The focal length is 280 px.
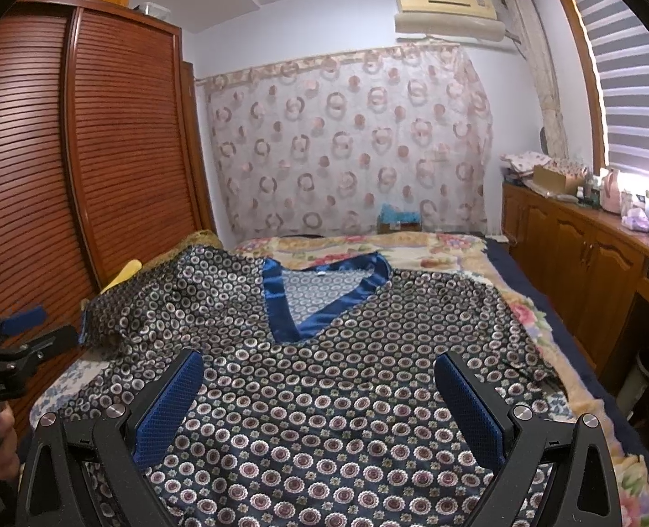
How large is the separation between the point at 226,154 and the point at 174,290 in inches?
83.71

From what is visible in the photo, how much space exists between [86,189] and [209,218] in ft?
5.464

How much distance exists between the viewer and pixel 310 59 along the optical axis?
179.2 centimetres

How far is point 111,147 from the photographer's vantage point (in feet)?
2.593

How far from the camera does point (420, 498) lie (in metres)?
0.142

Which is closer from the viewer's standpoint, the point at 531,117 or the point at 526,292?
the point at 526,292

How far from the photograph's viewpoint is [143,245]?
1.010m

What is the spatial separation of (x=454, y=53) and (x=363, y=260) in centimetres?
213.8

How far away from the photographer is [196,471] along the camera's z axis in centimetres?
17.1

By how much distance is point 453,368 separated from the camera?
0.093 m

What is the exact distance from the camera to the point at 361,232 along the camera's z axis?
2.283 meters

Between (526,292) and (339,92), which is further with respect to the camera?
(339,92)

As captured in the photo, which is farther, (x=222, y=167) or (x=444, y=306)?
(x=222, y=167)

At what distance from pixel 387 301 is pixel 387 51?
2.145 m

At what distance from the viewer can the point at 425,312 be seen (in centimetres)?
37.6

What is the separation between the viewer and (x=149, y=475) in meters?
0.155

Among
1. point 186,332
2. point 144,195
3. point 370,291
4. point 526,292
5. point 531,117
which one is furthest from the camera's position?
point 531,117

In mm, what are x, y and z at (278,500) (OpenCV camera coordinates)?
(-34, 177, 152)

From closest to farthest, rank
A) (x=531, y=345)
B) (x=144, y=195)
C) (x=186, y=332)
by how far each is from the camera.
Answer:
(x=531, y=345) < (x=186, y=332) < (x=144, y=195)

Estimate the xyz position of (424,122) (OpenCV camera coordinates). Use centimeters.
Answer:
(76.5, -107.4, 185.7)

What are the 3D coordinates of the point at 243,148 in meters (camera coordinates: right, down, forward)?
(-0.677, -0.972, 2.162)

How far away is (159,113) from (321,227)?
1.548 metres

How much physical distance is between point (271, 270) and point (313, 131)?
1.844 meters
